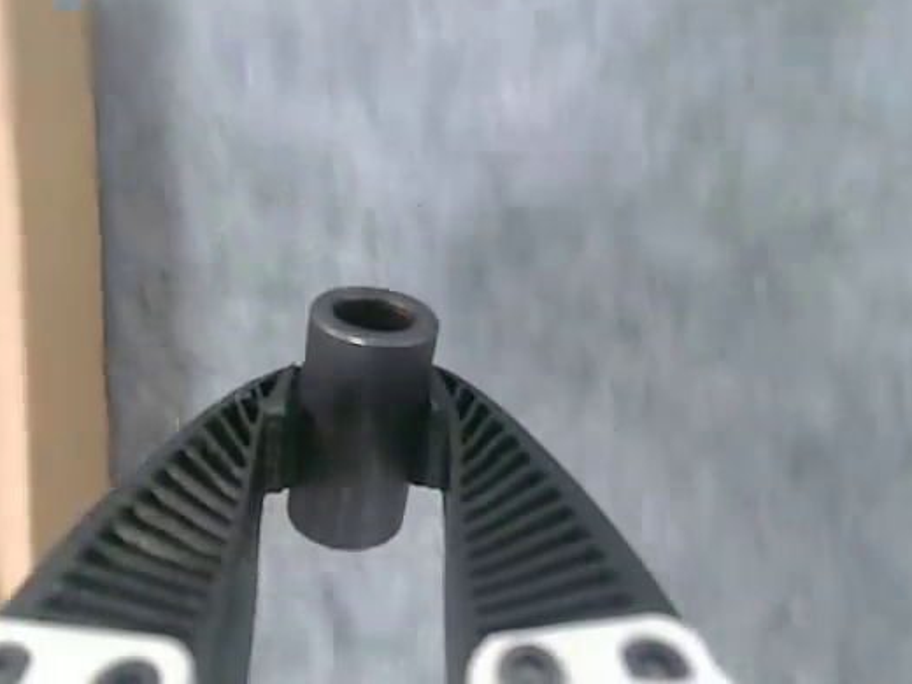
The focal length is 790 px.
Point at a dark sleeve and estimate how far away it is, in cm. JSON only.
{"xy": [362, 430], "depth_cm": 11.4}
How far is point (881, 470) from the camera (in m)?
0.17
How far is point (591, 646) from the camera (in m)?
0.07
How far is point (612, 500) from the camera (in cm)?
17.3
